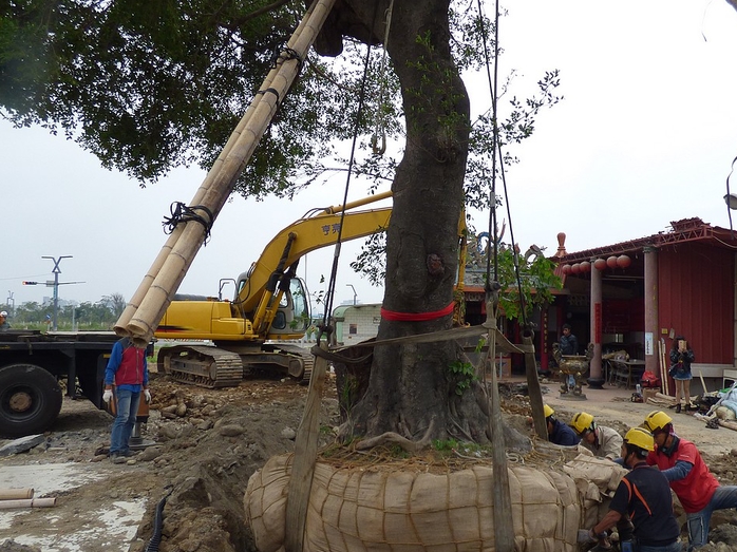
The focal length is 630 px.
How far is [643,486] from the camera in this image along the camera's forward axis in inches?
161

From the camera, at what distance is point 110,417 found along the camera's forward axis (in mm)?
9294

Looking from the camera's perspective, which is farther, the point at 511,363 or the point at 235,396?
the point at 511,363

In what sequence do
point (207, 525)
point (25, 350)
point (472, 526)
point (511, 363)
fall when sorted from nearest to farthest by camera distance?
1. point (472, 526)
2. point (207, 525)
3. point (25, 350)
4. point (511, 363)

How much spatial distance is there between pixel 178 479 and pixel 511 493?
293 cm

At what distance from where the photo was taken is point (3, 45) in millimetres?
5525

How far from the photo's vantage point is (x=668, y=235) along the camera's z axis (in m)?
13.7

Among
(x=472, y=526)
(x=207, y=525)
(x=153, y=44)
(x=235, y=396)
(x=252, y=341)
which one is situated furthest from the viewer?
(x=252, y=341)

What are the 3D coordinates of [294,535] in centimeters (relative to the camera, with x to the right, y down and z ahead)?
(-44, 154, 372)

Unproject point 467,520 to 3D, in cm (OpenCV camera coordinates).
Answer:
(54, 133, 332)

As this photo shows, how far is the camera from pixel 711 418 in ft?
32.8

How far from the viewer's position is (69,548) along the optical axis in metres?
3.97

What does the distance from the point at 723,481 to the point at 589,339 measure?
13.9m

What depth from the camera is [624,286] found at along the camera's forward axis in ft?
58.1

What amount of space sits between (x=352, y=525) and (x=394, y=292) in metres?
1.54

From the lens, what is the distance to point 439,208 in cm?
431

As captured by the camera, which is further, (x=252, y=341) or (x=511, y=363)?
(x=511, y=363)

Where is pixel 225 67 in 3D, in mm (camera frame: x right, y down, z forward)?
(-1639, -2418, 7568)

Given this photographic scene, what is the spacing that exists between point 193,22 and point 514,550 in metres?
6.20

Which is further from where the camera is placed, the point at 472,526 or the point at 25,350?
the point at 25,350

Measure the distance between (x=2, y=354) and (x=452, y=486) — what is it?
7.11 metres

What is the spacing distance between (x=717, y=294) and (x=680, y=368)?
301 centimetres

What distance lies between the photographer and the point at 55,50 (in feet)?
19.9
